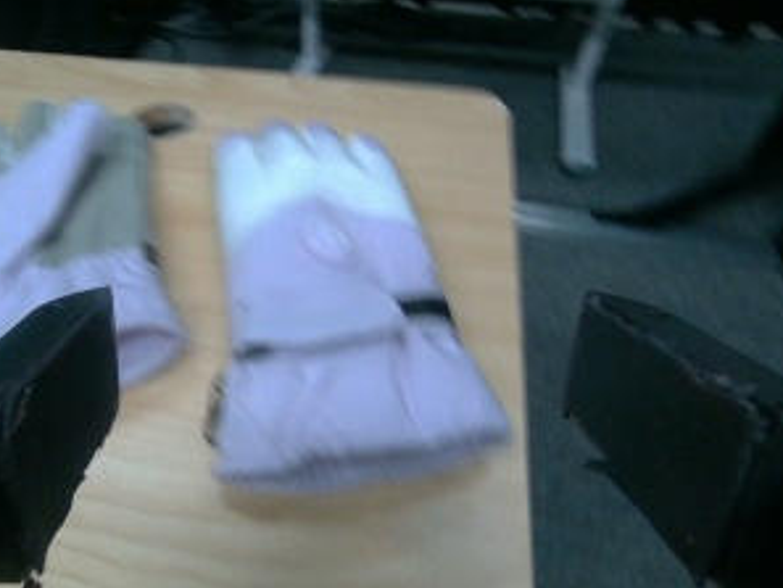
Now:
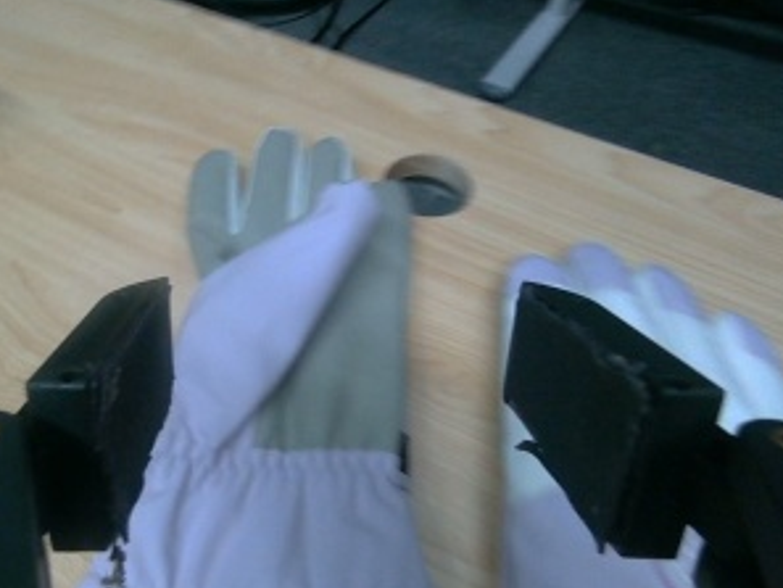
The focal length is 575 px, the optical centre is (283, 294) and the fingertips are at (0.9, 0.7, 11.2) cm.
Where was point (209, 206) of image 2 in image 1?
out of view
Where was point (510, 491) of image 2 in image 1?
[226, 252]
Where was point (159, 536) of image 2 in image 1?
out of view
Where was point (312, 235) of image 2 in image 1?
[58, 143]
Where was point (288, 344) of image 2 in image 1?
[50, 205]
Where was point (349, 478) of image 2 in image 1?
[105, 266]
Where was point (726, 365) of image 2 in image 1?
[353, 156]
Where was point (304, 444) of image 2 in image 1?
[69, 257]
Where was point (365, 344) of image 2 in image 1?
[113, 200]
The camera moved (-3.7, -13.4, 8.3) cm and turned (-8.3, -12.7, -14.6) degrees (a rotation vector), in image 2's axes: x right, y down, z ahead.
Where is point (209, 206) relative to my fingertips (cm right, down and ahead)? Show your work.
Same point in image 1: out of view, so can't triangulate
Estimated depth: about 29.0 cm
Right of the camera = (x - centre x) * depth / focal length = (209 - 283) * 29.0 / 575 = -3.7 cm
Down from the camera = (y - centre y) * depth / focal length = (206 - 294) * 29.0 / 575 = -4.4 cm
Offset = (right, down, depth) - fingertips = (-3.7, -4.4, 29.0) - (0.9, 0.7, 11.2) = (-4.6, -5.1, 17.8) cm
Between the fingers? no
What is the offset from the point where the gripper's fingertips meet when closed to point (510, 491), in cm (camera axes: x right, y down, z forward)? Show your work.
Same point in image 1: (226, 252)
Lens distortion: small
With the camera's turn undone = (226, 252) rotated by (8.3, 12.7, 14.6) degrees = (377, 170)
Parallax in y = 170 - 491 = -321 px
Pixels from centre = 170 - 294 = -124 px
Depth = (focal length * move down - pixels from centre * move ahead) / parallax = (575 * (-13.4) - (-124) * 8.3) / (-321) = (-7705 - (-1029.2)) / (-321) = -6675.8 / (-321) = 20.8 cm
Right of the camera = (x - centre x) * depth / focal length = (510 - 283) * 20.8 / 575 = 8.2 cm
Down from the camera = (y - centre y) * depth / focal length = (491 - 294) * 20.8 / 575 = 7.1 cm
Offset = (right, down, depth) - fingertips = (8.2, 7.1, 20.8) - (0.9, 0.7, 11.2) = (7.3, 6.4, 9.6) cm
Between the fingers? no
